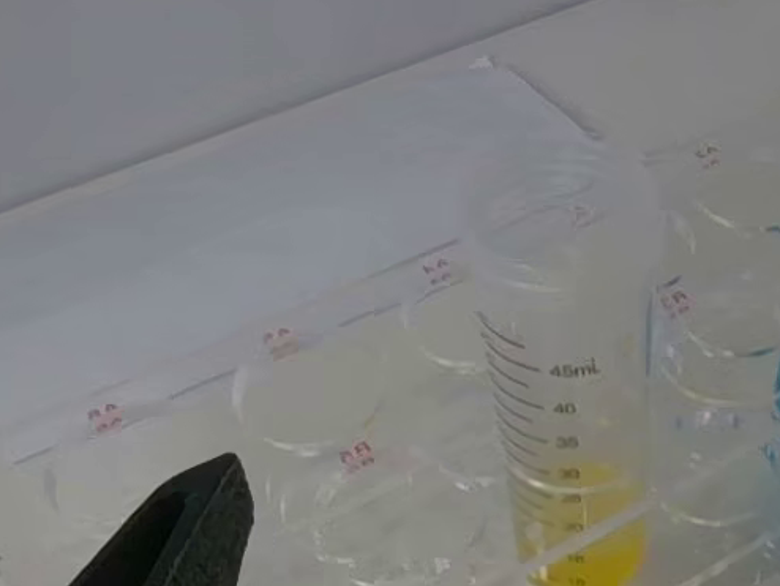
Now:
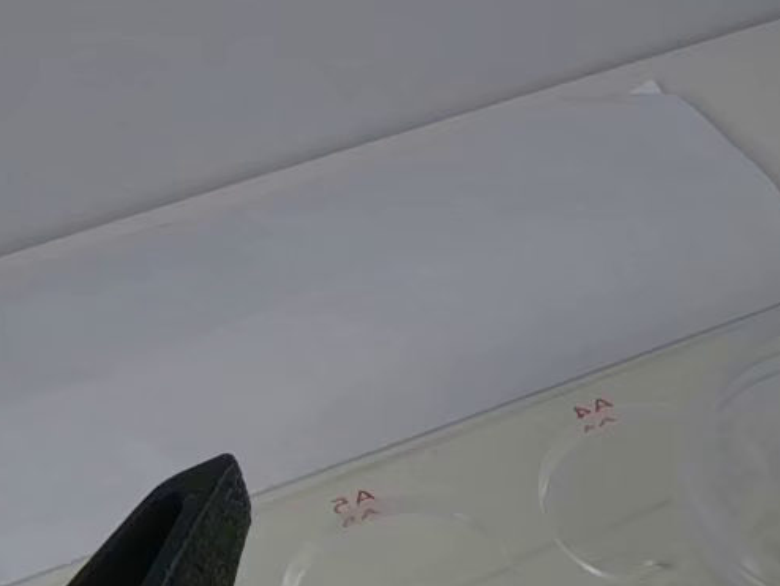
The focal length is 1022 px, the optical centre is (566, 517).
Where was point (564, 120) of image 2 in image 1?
[415, 91]
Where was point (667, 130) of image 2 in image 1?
[499, 94]
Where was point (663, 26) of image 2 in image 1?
[491, 10]
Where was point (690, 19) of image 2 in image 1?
[513, 4]
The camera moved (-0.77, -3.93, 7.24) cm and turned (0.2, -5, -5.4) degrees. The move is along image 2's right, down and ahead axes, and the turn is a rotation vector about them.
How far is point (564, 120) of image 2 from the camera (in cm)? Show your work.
Match in image 1: (415, 91)
Lens distortion: small
Corrected for the turn = (415, 91) rotated by (-0.2, 5, 5.4) degrees = (545, 90)
Shift in y = 90 - 120 = -30 px
Pixels from centre = 90 - 517 = -427 px
Depth = (focal length · move down - pixels from centre · move ahead) / shift = (1022 · (-3.93) - (-427) · 7.24) / (-30) = (-4016.46 - (-3091.48)) / (-30) = -924.98 / (-30) = 30.8 cm
